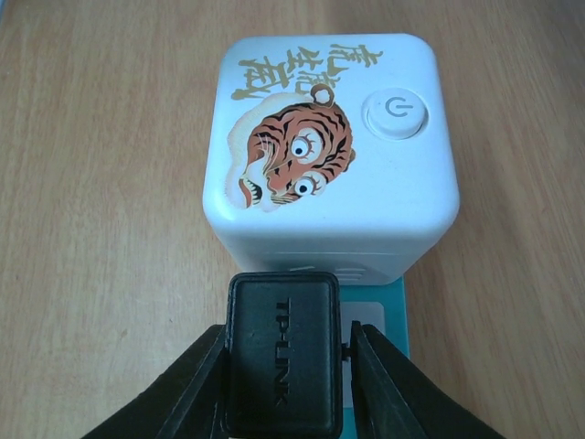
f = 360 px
Distance of the point at (294, 305) relative to the point at (460, 74)? Answer in metres.
0.170 m
distance camera the cube seen at (329, 146)
Answer in metres.
0.080 m
How far away from the viewer does the point at (268, 192) sit? Answer in metres.
0.076 m
Depth reading at the black plug? Answer in metres.
0.078 m
